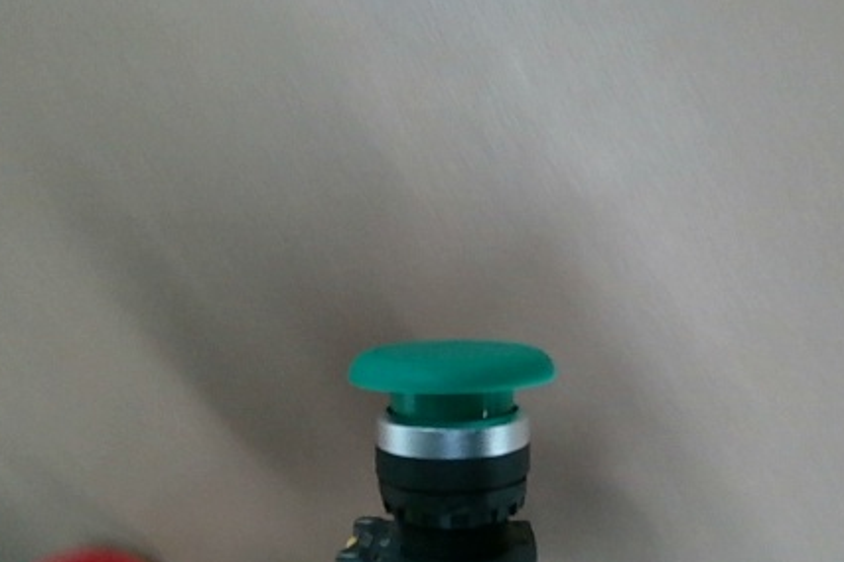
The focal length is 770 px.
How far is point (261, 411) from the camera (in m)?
0.194
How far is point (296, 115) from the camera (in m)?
0.182
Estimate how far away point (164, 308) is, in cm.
18.9
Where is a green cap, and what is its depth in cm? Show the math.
Position in the image: (448, 383)
Edges: (351, 382), (543, 382)
Apparent size = 543 − 351 = 192 px
Real size ≈ 3.6 cm
Distance = focal length × real size / apparent size = 770 × 3.6 / 192 = 14.4 cm
